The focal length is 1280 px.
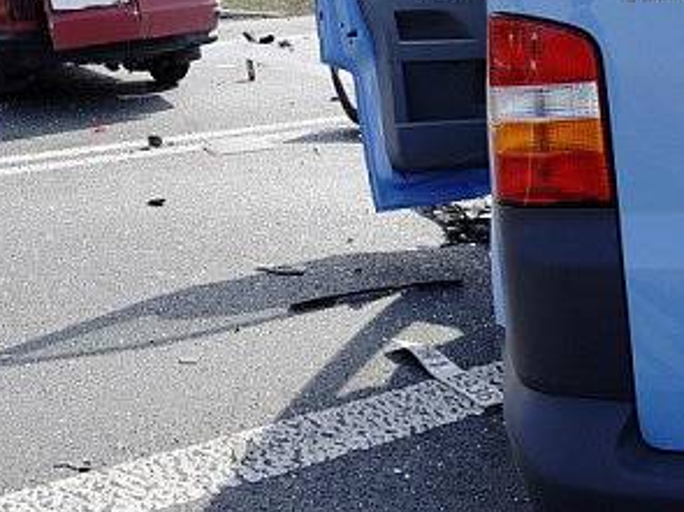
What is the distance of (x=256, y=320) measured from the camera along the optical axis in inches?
176

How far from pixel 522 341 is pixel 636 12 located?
56 cm

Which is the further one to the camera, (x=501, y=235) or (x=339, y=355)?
(x=339, y=355)

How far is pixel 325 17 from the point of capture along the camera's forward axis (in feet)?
14.5

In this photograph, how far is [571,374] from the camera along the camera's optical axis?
6.78 ft

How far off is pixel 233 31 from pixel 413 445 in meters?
9.94

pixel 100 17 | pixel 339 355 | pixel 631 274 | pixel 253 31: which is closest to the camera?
pixel 631 274

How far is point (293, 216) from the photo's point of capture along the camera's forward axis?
5808mm

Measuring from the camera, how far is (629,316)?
2.01m

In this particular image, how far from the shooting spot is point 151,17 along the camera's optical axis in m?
8.86

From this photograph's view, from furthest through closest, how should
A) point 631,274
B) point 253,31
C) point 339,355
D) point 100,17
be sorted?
point 253,31
point 100,17
point 339,355
point 631,274

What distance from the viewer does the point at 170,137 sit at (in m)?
7.67

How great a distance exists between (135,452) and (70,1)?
5833 mm

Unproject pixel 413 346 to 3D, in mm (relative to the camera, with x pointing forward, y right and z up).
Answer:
(4175, 225, -286)

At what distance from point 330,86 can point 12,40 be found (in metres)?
2.30

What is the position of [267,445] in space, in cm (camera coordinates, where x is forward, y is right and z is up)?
(344, -20, -50)

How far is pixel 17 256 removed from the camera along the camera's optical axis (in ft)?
17.4

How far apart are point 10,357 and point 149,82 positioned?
5801mm

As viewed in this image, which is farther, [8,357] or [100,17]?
[100,17]

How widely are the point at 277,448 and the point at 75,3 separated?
5920mm

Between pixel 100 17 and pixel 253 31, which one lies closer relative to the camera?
pixel 100 17

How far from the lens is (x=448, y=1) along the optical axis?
183 inches

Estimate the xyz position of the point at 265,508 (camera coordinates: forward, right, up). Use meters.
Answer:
(3.10, -0.19, -0.60)
